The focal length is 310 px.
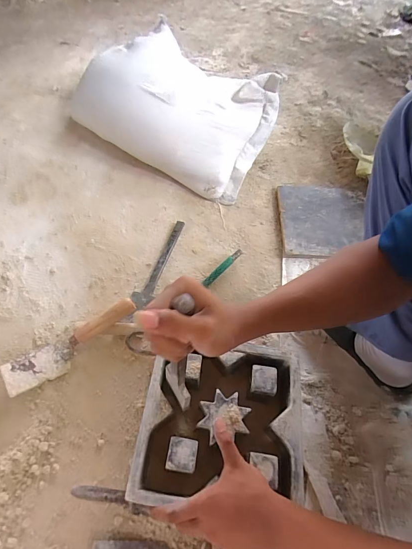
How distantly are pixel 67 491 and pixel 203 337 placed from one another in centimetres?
44.1

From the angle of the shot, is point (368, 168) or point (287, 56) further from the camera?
point (287, 56)

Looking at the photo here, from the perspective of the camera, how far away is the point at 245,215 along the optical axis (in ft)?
2.807

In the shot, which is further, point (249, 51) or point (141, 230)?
point (249, 51)

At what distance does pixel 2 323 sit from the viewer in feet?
2.193

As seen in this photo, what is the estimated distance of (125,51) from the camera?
91.0cm

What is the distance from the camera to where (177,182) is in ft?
2.976

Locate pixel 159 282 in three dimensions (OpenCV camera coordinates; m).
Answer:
(-0.109, 0.019, 0.724)

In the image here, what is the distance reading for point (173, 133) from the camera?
2.806 feet

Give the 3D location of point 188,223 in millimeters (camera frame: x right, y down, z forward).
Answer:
(-45, -137, 820)

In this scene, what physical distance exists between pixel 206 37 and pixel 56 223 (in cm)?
133.7

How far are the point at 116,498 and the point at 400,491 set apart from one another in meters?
0.460

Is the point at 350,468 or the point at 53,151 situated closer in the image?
the point at 350,468

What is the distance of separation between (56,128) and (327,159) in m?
0.908

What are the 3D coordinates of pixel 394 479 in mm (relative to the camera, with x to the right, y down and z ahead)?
(320, 348, 531)

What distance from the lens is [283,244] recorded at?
782 mm

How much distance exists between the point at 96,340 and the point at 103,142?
647mm

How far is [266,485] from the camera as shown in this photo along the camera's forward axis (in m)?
0.391

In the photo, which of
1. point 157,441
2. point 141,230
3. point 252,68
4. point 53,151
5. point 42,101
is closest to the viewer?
point 157,441

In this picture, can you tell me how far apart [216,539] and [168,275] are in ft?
1.587

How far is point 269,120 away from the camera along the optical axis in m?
0.955

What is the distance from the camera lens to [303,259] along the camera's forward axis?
0.762 m

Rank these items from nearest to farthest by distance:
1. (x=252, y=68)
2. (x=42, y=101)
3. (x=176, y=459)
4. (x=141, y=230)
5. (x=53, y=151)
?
(x=176, y=459) → (x=141, y=230) → (x=53, y=151) → (x=42, y=101) → (x=252, y=68)
